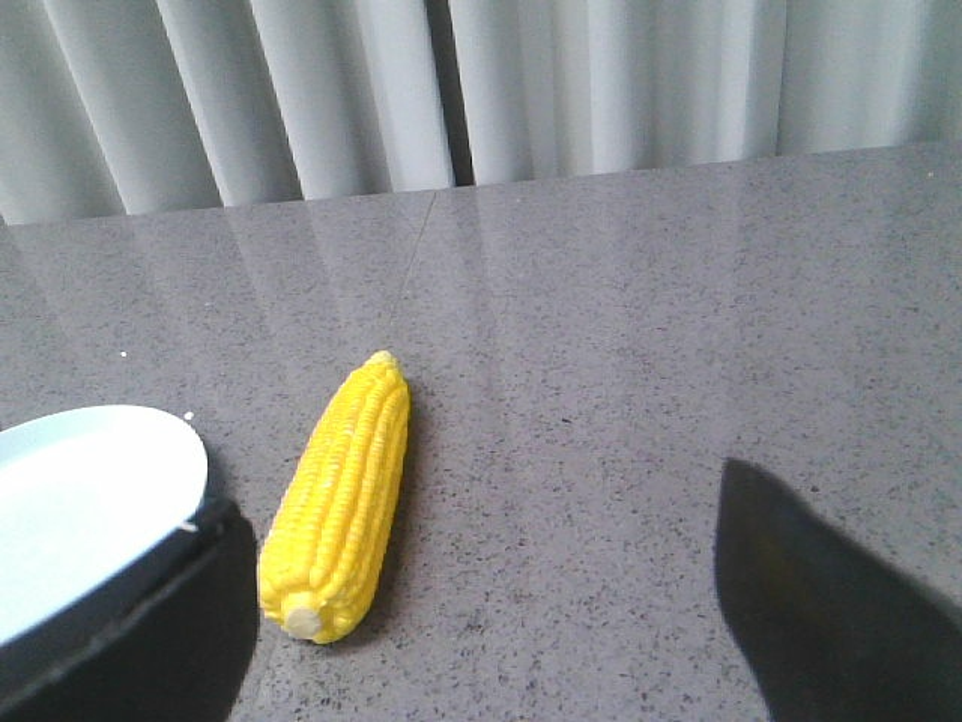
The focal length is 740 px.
tool tip to the corn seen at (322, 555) along axis:
14.4 centimeters.
the plate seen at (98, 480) offset from gripper (L/R):
21.3 centimeters left.
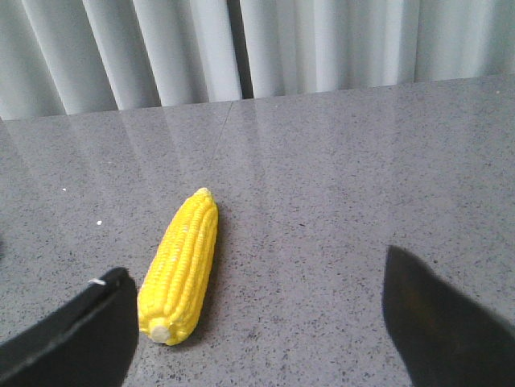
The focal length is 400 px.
tool tip to the corn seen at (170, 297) along axis:
14.1 centimeters.
the corn offset from gripper (L/R):
6.5 centimeters left.
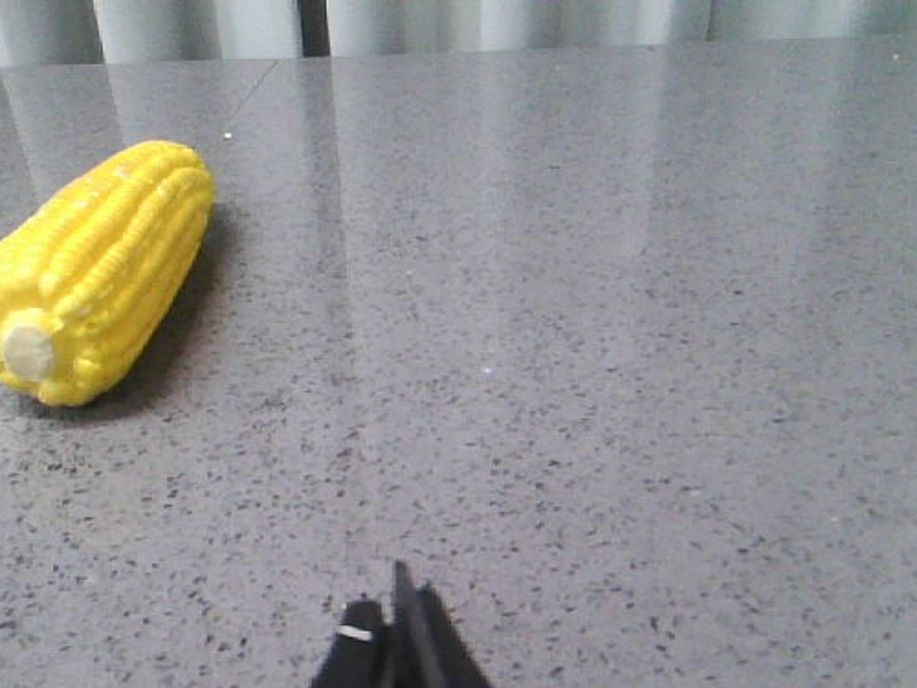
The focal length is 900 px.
tool tip to the corn along axis:
14.3 centimeters.
the corn offset from gripper (L/R):
8.9 centimeters left.
